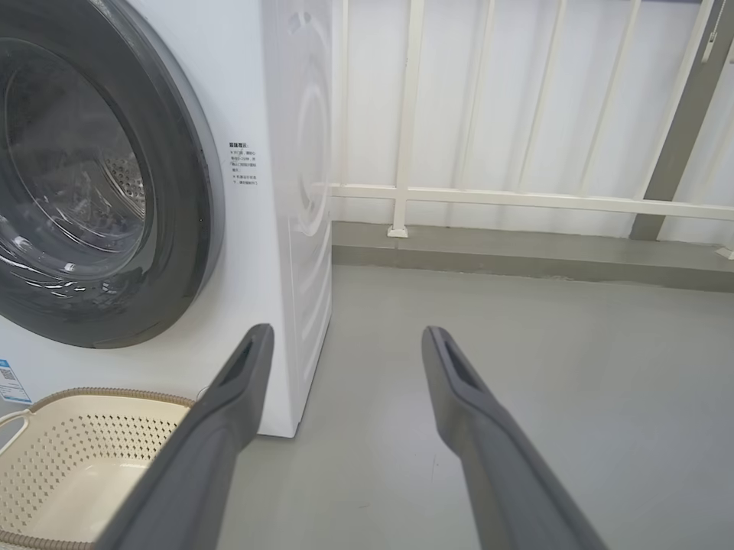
The depth of the white railing @ <534, 198> is 127.6 cm.
The spot at <614, 62> sits 112.1 cm from the camera.
The straight-line distance between the spot at <238, 95> and the white railing @ <534, 198> is 112.7 cm.
Between the spot at <649, 183> and the spot at <417, 72>, the one that comes first in depth is the spot at <417, 72>.
